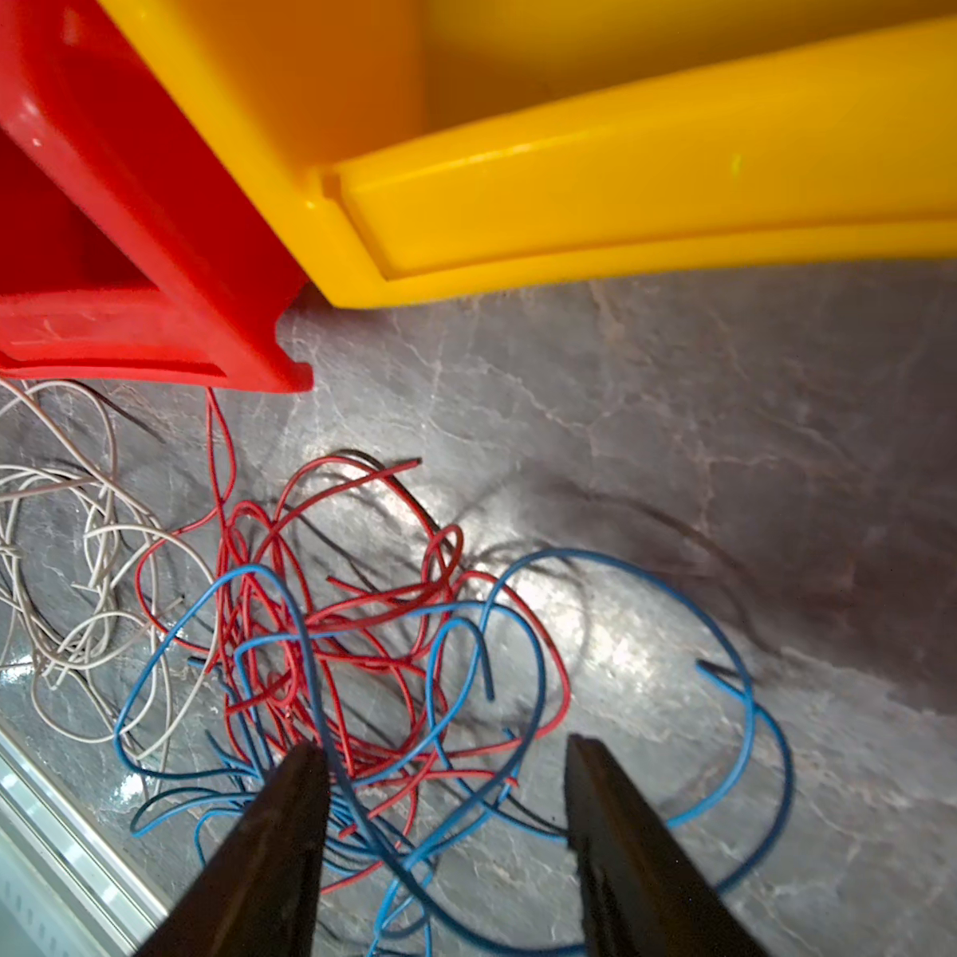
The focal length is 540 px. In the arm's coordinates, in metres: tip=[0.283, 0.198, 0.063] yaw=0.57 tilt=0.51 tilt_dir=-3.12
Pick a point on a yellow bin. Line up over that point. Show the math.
Yellow bin: pixel (457, 147)
Where the gripper would land: (528, 636)
Offset right in the image ≈ -0.001 m
Offset up in the image ≈ 0.095 m
Image right, in the arm's axes = (cos(yaw), sin(yaw)) = (cos(0.57), sin(0.57)) = (0.842, 0.540)
Image up, in the arm's axes = (-sin(yaw), cos(yaw)) = (-0.540, 0.842)
Move = offset right * image right + offset up * image up = -0.001 * (0.842, 0.540) + 0.095 * (-0.540, 0.842) = (-0.052, 0.079) m
New position = tip + move = (0.283, 0.198) + (-0.052, 0.079) = (0.231, 0.277) m
Length of the move = sqrt((-0.052)^2 + 0.079^2) = 0.095 m
Lined up before moving (within 0.02 m)? 0.095 >= 0.02, so no
